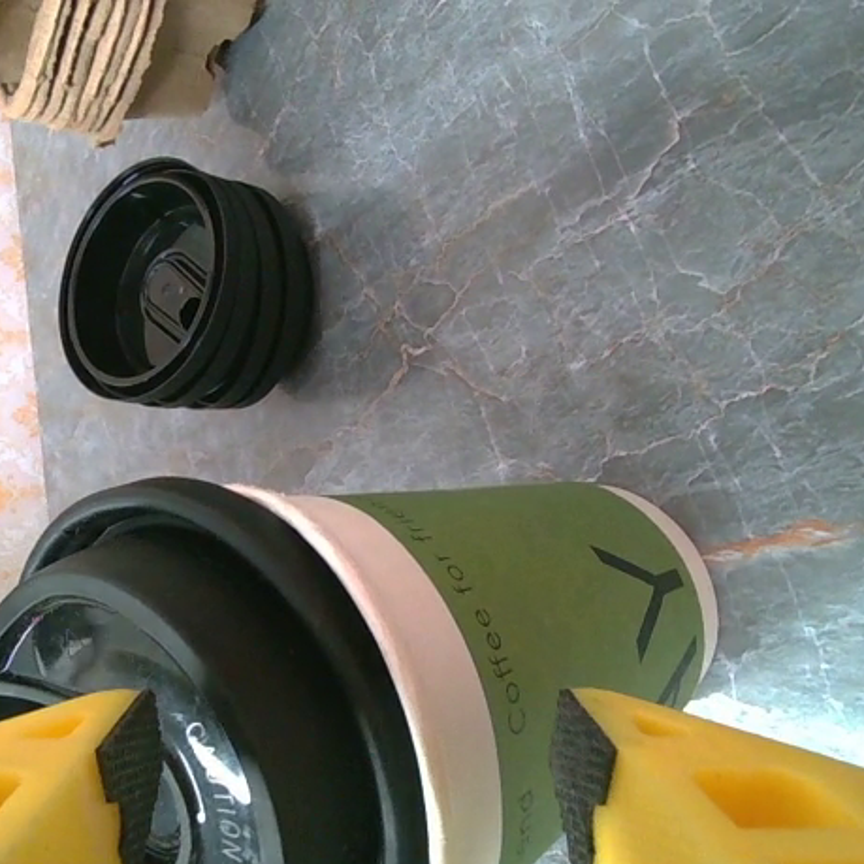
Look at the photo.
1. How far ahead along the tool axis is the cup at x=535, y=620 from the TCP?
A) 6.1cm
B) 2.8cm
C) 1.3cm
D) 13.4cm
B
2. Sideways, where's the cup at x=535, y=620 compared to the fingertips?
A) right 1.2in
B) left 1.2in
A
